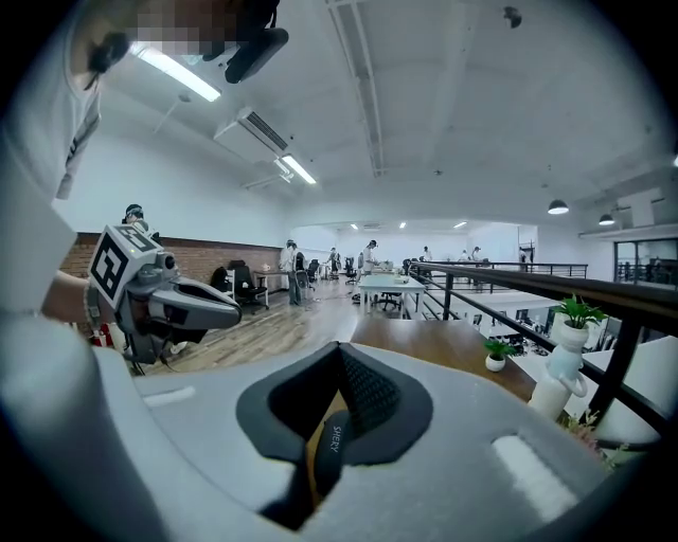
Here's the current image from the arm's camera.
[request] What's the z-distance of point x=351, y=317 from the camera?
[reply] 2.88 m.
[request] Where along the depth axis is point x=216, y=177, counting from the camera?
[reply] 2.59 m.
[request] How far away does point x=436, y=323 sit from the point where this was shot?
[reply] 0.74 m.
[request] Looking at this photo, what's the depth of point x=328, y=235?
[reply] 5.97 m.
[request] Next, the distance between point x=436, y=323 and point x=442, y=197.
[reply] 4.04 m.
[request] Is point x=442, y=197 at a shallower depth than point x=307, y=118?
[reply] No.
